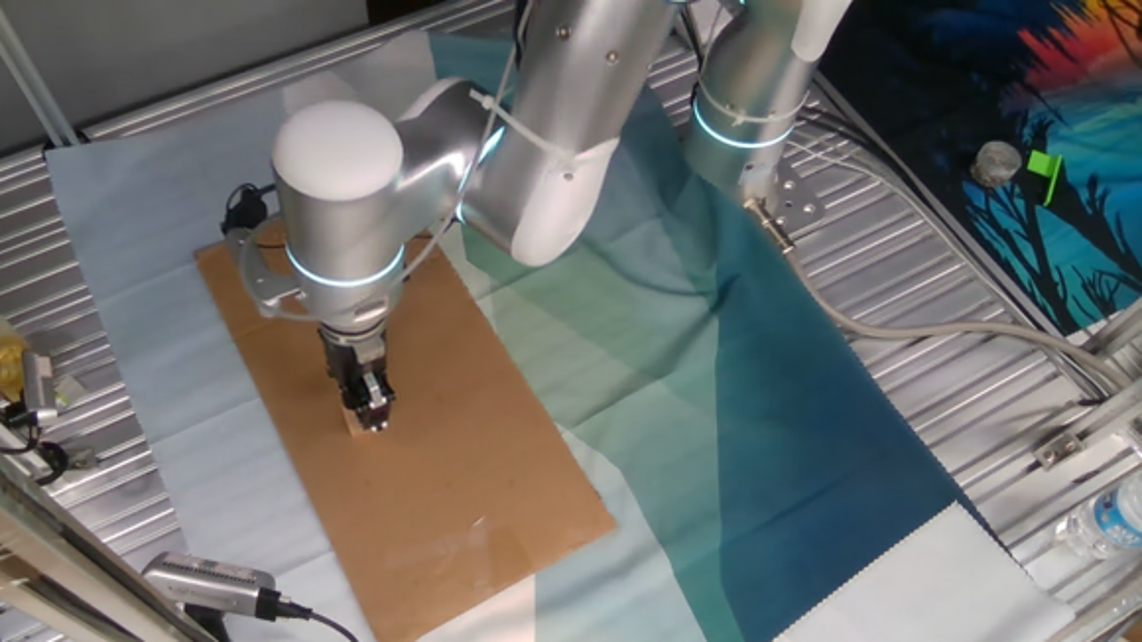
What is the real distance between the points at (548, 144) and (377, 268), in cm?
17.8
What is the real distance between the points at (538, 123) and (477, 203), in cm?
8.7
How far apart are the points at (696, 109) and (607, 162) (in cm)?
44.0
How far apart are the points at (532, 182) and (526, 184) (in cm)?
0.5
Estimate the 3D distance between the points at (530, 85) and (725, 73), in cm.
43.0
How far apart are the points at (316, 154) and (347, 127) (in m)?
0.030
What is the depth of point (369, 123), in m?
0.645
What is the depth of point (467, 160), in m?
0.716
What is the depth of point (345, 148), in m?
0.635
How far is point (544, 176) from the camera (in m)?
0.696
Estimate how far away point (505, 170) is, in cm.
70.9
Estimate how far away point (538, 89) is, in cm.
66.8
